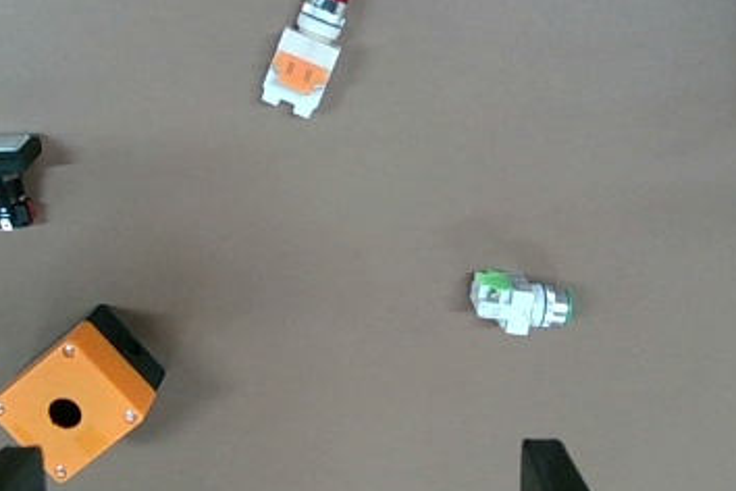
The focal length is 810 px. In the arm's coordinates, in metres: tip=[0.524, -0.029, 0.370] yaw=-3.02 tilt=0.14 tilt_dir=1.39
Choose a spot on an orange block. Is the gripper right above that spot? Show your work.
Orange block: pixel (86, 392)
Spot straight below the gripper: (346, 127)
Error right in the picture ~ -0.165 m
Error up in the picture ~ -0.156 m
Picture right, in the arm's axes = (cos(yaw), sin(yaw)) = (cos(-3.02), sin(-3.02)) = (-0.993, -0.121)
Picture up, in the arm's axes = (-sin(yaw), cos(yaw)) = (0.121, -0.993)
Move = error right * picture right + error up * picture up = -0.165 * (-0.993, -0.121) + (-0.156) * (0.121, -0.993) = (0.145, 0.175) m
New position = tip + move = (0.524, -0.029) + (0.145, 0.175) = (0.669, 0.146) m
Length of the move = sqrt(0.145**2 + 0.175**2) = 0.227 m
Lined up (within 0.02 m)? 0.227 >= 0.02, so no
